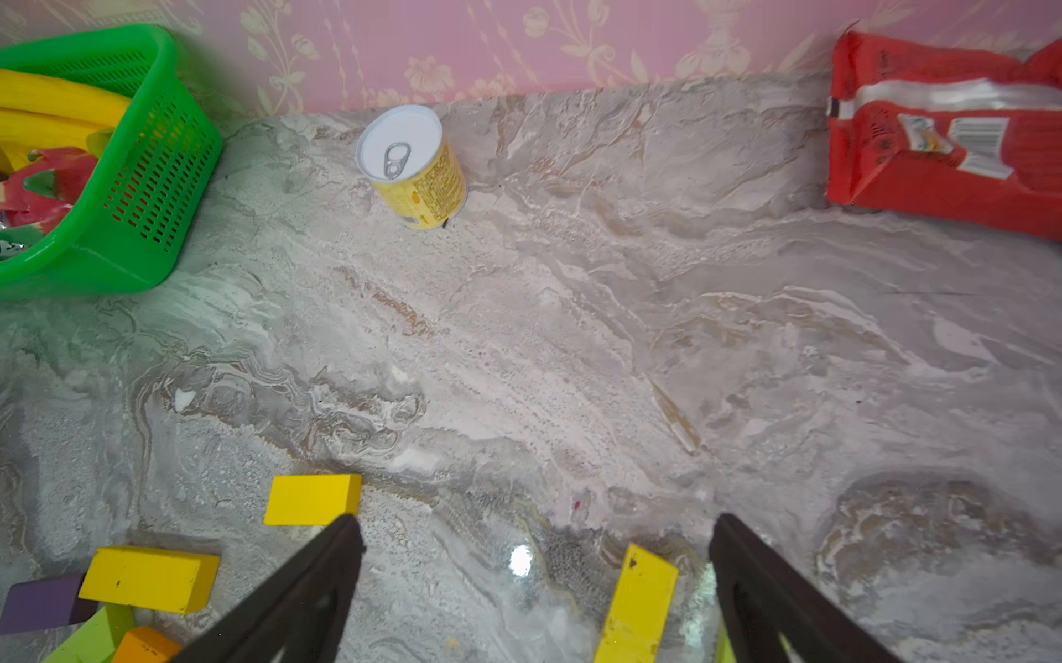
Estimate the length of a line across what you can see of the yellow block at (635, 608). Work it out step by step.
Actual size ≈ 3.0 cm
Edges: (612, 602), (667, 618)
Size in the image = sqrt((667 - 612)^2 + (618 - 602)^2) = 57 px
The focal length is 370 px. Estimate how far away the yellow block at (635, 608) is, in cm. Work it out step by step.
Depth = focal length * actual size / size in the image = 370 * 3.0 / 57 = 19.5 cm
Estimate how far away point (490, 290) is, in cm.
31.2
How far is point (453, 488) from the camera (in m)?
0.261
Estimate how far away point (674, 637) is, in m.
0.212
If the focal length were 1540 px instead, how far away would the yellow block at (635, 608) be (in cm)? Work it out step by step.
Depth = focal length * actual size / size in the image = 1540 * 3.0 / 57 = 81.1 cm
